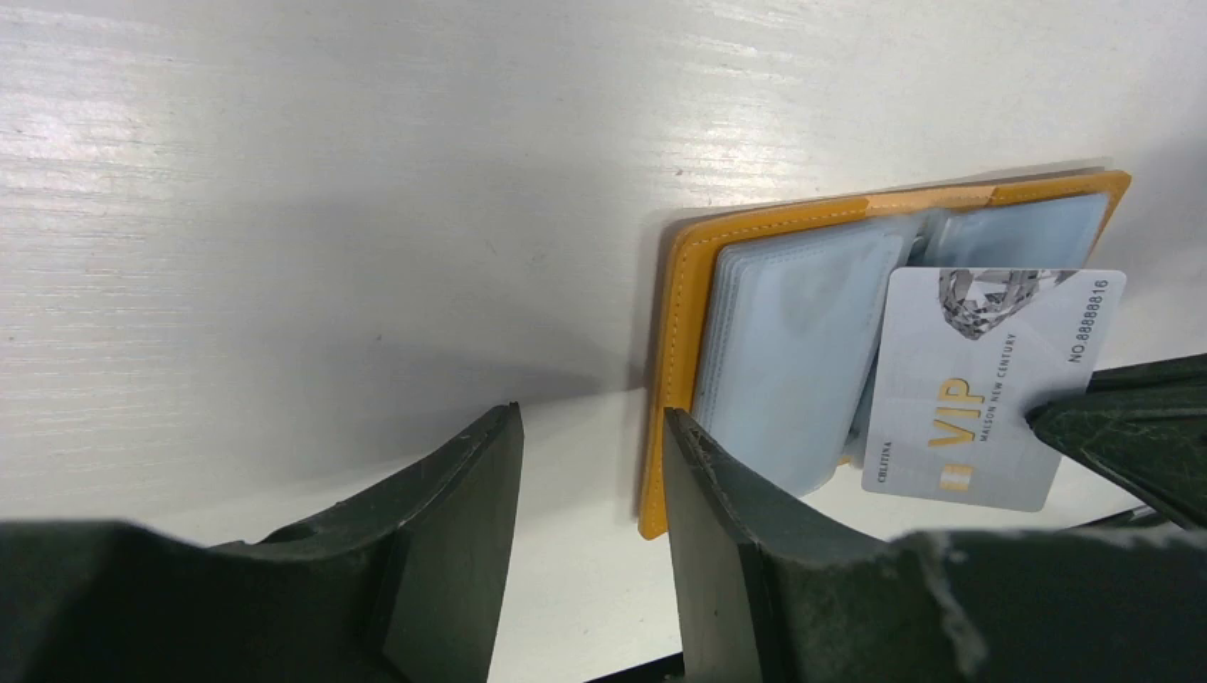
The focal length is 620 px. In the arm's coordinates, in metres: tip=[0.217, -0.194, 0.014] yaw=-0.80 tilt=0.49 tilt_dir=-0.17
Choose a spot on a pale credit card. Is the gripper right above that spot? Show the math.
Pale credit card: at (995, 330)
Spot straight below the gripper: (578, 394)
Error right in the image ≈ 0.110 m
Error up in the image ≈ 0.007 m
Image right, in the arm's axes = (cos(yaw), sin(yaw)) = (cos(-0.80), sin(-0.80)) = (0.697, -0.717)
Image up, in the arm's axes = (-sin(yaw), cos(yaw)) = (0.717, 0.697)
Move = error right * image right + error up * image up = 0.110 * (0.697, -0.717) + 0.007 * (0.717, 0.697) = (0.082, -0.074) m
Target = tip + move = (0.217, -0.194) + (0.082, -0.074) = (0.299, -0.268) m
Length of the move = sqrt(0.082^2 + (-0.074)^2) = 0.110 m
Lined up (within 0.02 m)? 0.110 >= 0.02, so no
